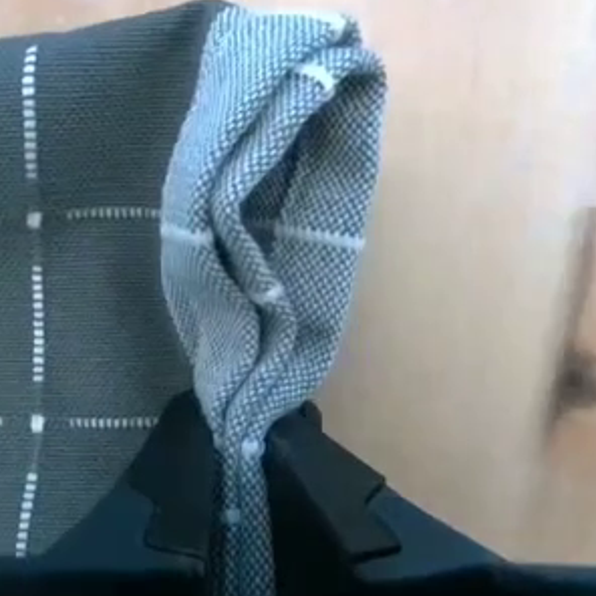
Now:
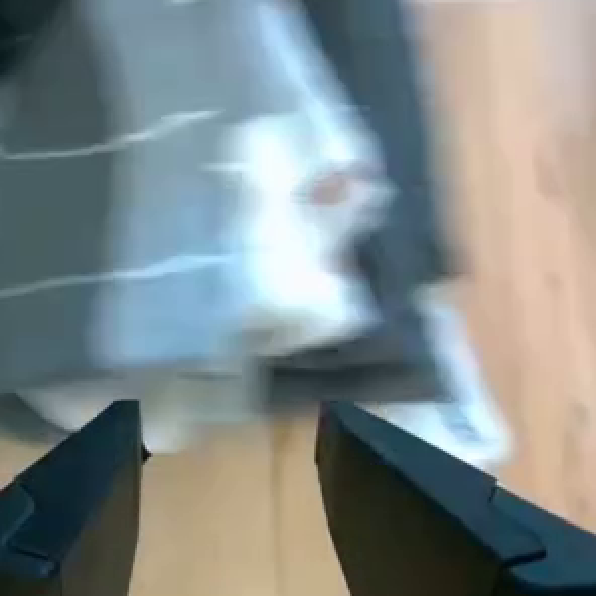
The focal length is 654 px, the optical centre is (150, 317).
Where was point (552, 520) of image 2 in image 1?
on the gripper
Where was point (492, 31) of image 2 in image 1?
out of view
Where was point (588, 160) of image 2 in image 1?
out of view
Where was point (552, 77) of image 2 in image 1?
out of view
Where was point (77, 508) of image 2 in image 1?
on the gripper
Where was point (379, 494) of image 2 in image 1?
on the gripper
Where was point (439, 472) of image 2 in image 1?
on the gripper
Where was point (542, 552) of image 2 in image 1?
on the gripper
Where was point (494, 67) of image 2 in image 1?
out of view
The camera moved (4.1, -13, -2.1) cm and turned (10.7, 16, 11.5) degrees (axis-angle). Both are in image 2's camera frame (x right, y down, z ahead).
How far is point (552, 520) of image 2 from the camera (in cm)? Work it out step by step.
Same point in image 1: it moves with the camera, so can't triangulate
Depth by eye ≈ 6.4 cm
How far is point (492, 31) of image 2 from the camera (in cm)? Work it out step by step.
Same point in image 1: out of view, so can't triangulate
Depth by eye ≈ 18.8 cm
